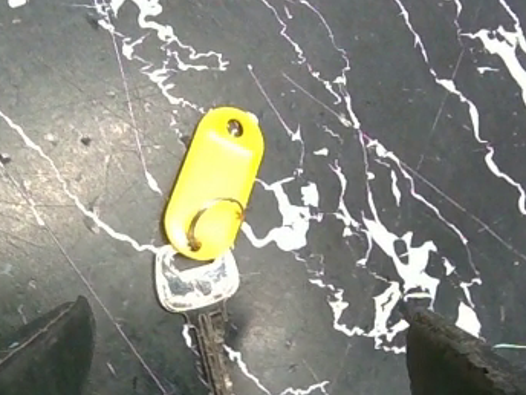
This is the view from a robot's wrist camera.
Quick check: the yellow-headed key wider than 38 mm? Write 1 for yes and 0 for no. 0
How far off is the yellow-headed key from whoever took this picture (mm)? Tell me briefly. I'd estimate 178 mm.
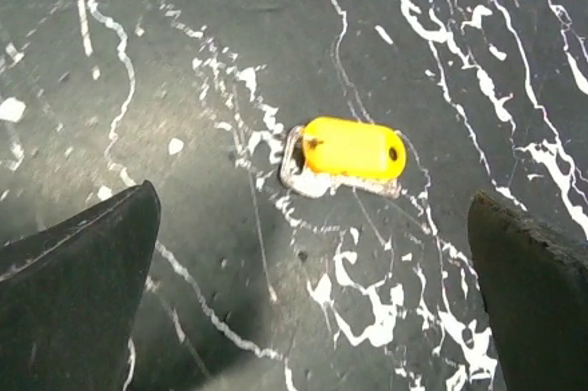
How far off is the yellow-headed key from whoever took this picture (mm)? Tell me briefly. I'd estimate 196 mm.
